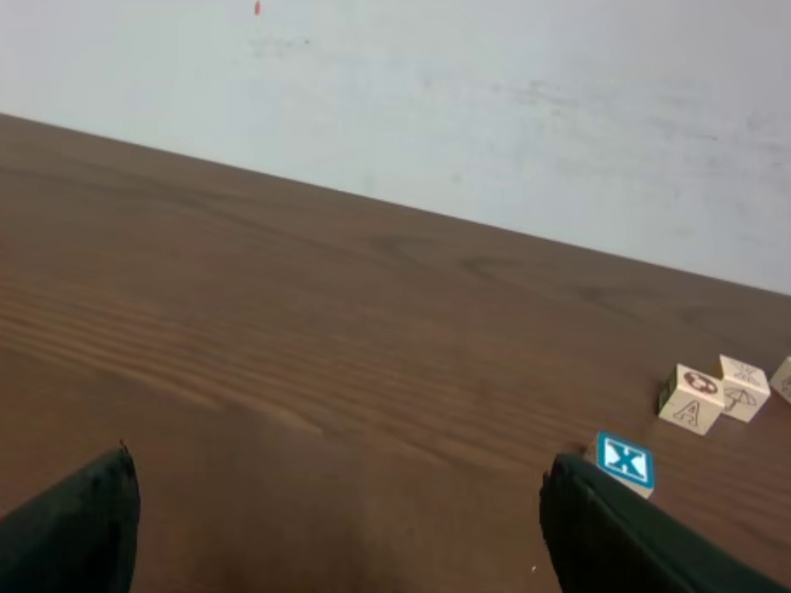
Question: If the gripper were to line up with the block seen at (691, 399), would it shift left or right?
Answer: Going by the photo, right.

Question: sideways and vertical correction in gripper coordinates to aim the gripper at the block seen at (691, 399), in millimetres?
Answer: It's 231 millimetres right and 160 millimetres down in the gripper's frame.

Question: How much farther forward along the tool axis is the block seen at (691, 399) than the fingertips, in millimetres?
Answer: 227 millimetres ahead.

